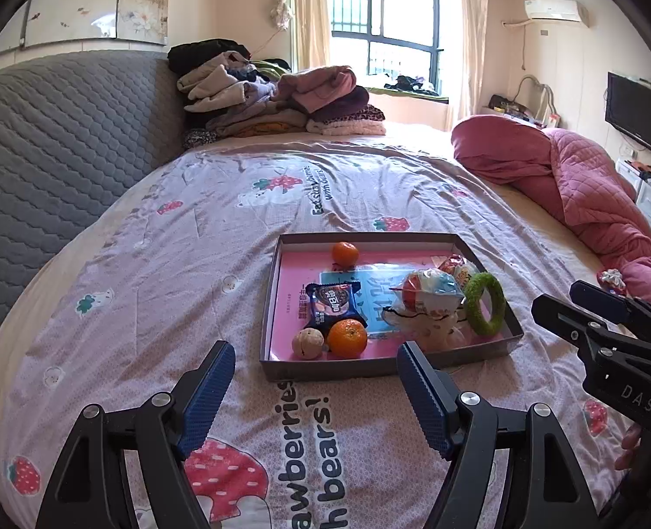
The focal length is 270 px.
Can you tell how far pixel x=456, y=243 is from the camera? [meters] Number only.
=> 0.415
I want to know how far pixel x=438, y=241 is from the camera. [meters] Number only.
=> 0.422
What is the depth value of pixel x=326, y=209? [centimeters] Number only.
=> 51.3
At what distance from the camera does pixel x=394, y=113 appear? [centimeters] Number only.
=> 245.6
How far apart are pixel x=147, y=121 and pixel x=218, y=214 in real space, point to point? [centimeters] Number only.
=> 73.9
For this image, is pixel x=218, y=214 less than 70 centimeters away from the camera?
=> Yes.
